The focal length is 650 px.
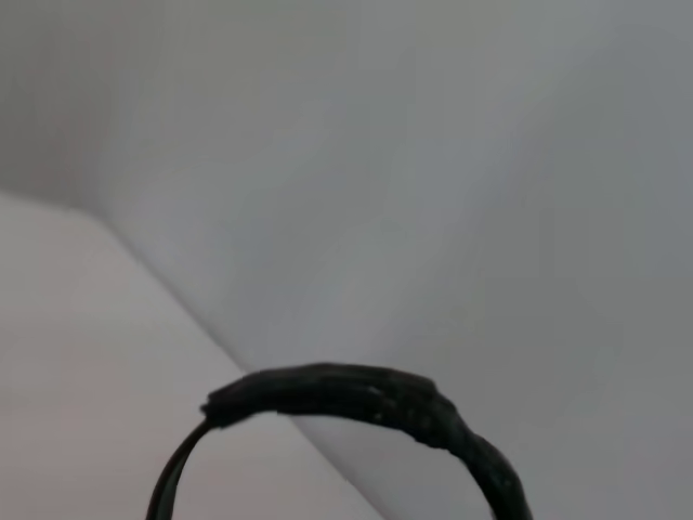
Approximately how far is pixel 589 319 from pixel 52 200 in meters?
0.64

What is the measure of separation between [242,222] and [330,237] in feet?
0.35

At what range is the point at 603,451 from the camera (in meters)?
0.42

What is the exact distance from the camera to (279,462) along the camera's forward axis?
49.3cm

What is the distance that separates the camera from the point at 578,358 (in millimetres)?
435

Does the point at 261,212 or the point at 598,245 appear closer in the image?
the point at 598,245

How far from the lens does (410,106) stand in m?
0.52

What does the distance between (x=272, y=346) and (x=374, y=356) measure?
108mm

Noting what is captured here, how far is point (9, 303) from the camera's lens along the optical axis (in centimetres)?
50.2

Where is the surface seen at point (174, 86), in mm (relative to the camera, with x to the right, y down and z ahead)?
(-186, -183, 686)

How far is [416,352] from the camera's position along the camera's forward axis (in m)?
0.50

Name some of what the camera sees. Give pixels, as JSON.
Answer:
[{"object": "ribbed handle", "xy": [357, 393]}]

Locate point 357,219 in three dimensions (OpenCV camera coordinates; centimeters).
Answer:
(0.3, -3.5, 54.3)

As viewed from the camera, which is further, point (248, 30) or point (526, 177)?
point (248, 30)

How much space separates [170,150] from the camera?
68.5 centimetres

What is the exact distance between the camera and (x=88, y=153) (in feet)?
2.51

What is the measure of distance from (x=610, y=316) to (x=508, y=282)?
72mm

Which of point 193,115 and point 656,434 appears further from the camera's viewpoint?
point 193,115
